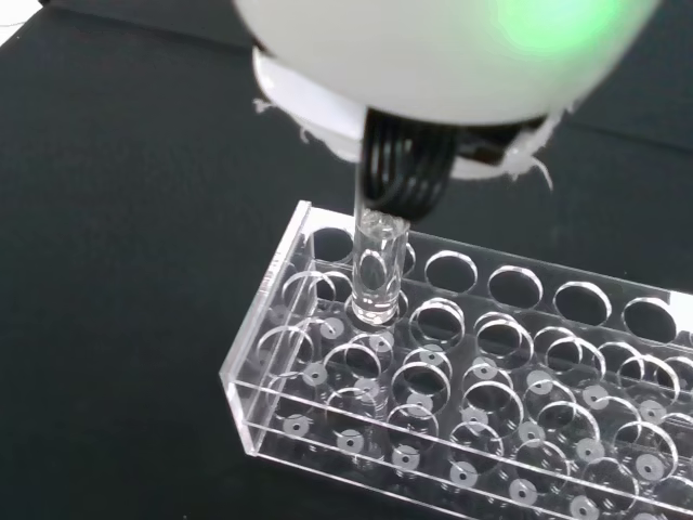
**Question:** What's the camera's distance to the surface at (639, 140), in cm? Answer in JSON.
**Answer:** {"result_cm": 38.1}

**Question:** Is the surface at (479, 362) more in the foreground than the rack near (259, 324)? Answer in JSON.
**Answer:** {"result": false}

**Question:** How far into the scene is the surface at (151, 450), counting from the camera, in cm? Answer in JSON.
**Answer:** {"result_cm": 27.5}

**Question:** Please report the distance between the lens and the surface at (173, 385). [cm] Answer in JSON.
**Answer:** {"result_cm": 29.2}

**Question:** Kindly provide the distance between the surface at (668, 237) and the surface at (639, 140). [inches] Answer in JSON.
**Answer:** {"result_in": 2.8}

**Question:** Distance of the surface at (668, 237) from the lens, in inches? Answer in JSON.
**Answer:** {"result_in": 13.4}

